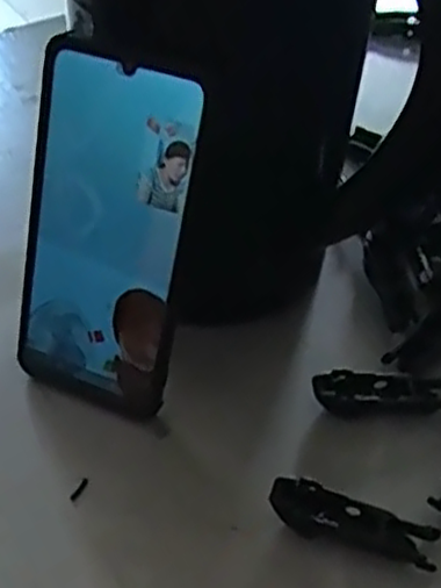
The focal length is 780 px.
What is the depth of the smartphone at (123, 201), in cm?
35.5
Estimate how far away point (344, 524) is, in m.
0.335
